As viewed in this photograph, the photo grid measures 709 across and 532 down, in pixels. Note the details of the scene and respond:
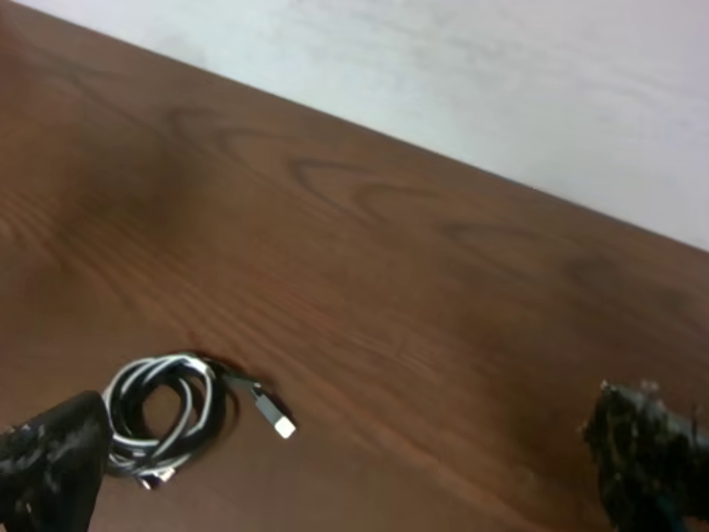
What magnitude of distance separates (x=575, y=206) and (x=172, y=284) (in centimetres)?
44.7

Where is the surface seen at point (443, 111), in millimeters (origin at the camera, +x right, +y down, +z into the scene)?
(101, -176, 547)

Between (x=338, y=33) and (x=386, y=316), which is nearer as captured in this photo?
(x=386, y=316)

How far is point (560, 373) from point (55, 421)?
1.411ft

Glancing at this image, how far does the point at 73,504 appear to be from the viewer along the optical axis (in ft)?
0.269

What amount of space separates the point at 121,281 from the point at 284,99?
330 millimetres

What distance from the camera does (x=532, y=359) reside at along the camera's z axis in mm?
439

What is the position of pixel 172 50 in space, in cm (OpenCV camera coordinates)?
(-27.0, -31.8, 69.5)

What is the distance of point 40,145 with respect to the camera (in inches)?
23.52

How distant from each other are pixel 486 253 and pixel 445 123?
16.4 cm

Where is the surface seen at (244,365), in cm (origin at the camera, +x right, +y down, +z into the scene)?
(-10.0, 9.0, 43.1)

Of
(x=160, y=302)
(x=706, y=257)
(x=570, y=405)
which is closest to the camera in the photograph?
(x=570, y=405)

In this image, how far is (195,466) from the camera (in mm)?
382

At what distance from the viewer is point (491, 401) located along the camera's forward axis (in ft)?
1.365

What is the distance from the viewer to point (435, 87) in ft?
1.739

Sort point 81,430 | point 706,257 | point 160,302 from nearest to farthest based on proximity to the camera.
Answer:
point 81,430 → point 160,302 → point 706,257

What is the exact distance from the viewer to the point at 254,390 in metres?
0.414

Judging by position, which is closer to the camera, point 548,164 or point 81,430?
point 81,430

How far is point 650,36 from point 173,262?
18.93 inches

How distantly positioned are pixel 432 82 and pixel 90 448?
0.518 metres

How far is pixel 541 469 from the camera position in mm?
385

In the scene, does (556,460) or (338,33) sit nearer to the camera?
(556,460)

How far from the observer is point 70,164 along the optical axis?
1.898 feet
